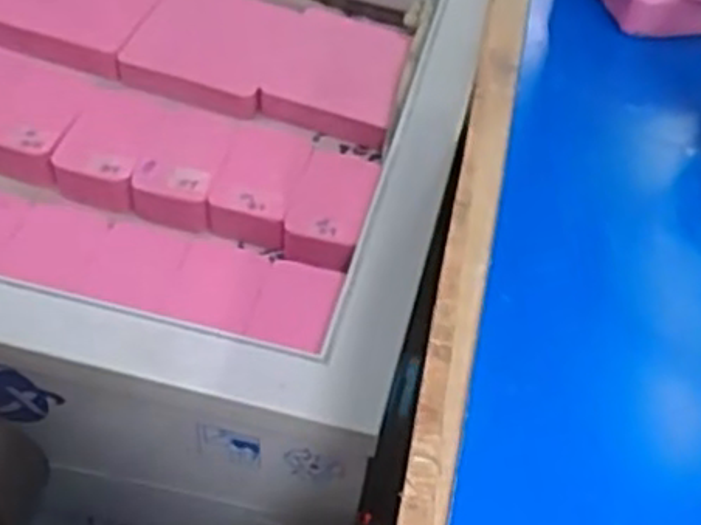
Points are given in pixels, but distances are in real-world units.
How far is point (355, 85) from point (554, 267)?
342mm

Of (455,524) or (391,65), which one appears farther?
(391,65)

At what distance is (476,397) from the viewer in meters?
0.260

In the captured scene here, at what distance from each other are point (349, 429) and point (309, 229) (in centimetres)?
14.2

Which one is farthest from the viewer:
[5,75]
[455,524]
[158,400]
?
[5,75]

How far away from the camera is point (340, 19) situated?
678 millimetres

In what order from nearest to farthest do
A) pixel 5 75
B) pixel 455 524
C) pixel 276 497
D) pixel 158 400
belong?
pixel 455 524, pixel 158 400, pixel 276 497, pixel 5 75

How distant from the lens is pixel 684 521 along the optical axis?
235 mm

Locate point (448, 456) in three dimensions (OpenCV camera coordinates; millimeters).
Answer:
(27, 53, 248)

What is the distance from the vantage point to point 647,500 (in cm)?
23.9

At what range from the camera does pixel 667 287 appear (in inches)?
11.69

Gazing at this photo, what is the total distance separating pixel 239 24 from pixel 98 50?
0.095 meters

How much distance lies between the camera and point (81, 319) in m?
0.459

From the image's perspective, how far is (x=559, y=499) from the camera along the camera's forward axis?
0.786ft

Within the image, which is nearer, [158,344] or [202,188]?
[158,344]

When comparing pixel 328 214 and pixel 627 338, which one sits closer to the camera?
pixel 627 338

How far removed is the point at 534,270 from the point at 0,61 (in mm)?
441

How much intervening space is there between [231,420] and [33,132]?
0.225 meters

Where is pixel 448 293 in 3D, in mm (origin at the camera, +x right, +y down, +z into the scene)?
(31, 10, 287)

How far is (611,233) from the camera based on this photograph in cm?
31.2

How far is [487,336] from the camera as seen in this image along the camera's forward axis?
27.6cm

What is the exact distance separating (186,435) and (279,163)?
184 mm

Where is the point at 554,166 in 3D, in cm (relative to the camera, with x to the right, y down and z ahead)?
(7.3, -3.3, 32.8)
